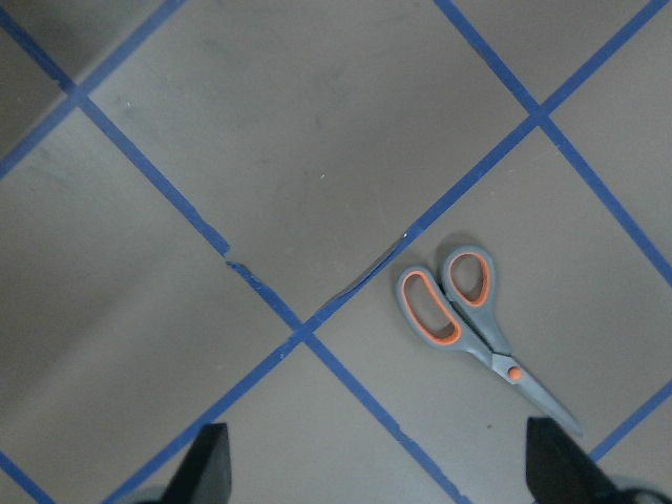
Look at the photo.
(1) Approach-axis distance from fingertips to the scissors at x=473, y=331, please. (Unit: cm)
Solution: ~20.6 cm
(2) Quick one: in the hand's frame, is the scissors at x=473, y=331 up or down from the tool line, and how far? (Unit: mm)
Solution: down 22 mm
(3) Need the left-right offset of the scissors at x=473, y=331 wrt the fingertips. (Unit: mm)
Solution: right 88 mm
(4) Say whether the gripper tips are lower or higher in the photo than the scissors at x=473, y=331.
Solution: lower
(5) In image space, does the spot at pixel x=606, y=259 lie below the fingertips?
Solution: no
